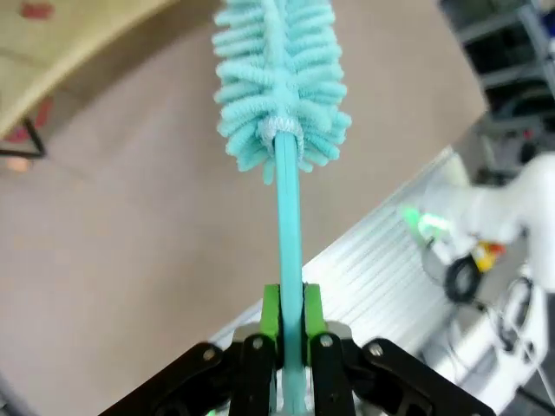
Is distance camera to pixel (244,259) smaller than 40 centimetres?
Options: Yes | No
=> No
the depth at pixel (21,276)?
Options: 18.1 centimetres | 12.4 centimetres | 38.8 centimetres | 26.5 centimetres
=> 38.8 centimetres
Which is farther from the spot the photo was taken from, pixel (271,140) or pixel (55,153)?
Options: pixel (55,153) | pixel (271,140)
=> pixel (55,153)
